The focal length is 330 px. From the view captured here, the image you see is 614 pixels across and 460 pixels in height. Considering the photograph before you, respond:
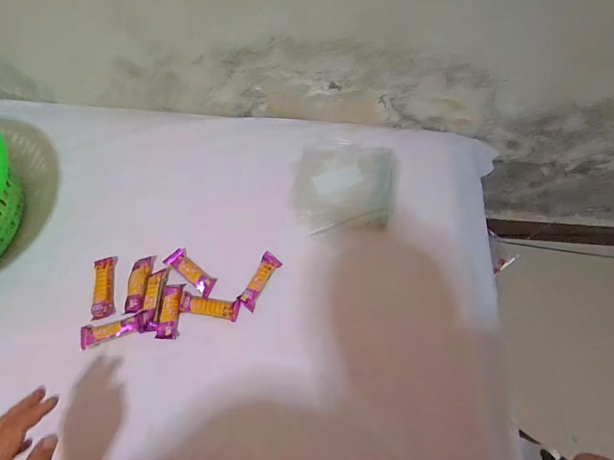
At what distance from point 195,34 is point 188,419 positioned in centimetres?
57.7

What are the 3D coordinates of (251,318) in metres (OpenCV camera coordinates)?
(-0.085, 0.135, 0.501)

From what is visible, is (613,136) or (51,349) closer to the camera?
(51,349)

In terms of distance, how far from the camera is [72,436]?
1.418ft

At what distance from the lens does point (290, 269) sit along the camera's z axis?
525mm

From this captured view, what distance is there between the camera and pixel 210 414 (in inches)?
18.03

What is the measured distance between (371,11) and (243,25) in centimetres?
19.3

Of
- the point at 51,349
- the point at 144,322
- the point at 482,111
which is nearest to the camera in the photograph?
the point at 144,322

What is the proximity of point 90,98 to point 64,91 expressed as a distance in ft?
0.161

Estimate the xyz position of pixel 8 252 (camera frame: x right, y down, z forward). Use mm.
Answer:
(-481, 36, 530)

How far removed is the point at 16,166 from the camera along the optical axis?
0.581m

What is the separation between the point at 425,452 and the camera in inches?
16.83

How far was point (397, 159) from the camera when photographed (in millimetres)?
571

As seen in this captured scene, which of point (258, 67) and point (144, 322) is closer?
point (144, 322)

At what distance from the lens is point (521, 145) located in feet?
2.183

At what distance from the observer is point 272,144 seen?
23.68 inches

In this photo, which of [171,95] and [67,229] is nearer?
[67,229]

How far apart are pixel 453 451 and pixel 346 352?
0.587 ft

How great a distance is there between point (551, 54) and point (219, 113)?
0.582m

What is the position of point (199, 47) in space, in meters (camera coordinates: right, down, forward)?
(-0.176, -0.300, 0.541)

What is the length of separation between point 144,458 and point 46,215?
0.423 meters

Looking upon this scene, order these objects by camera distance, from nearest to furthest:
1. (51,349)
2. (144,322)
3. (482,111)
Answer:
(144,322) < (51,349) < (482,111)

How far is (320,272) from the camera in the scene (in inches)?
20.77
